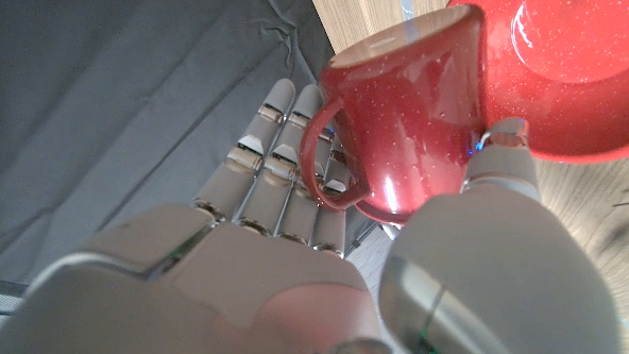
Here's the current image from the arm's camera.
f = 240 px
Prompt: Any idea how far the spot at (111, 141) is from the bowl at (571, 78)?
Response: about 66.9 centimetres

Prompt: Please report the distance between the lens and the bowl at (571, 78).
Response: about 20.3 centimetres

Prompt: What's the camera depth reading for the spot at (500, 48)?
Response: about 22.8 centimetres

Prompt: So how far is the spot at (548, 96) from the spot at (237, 122)?
Response: about 52.1 centimetres

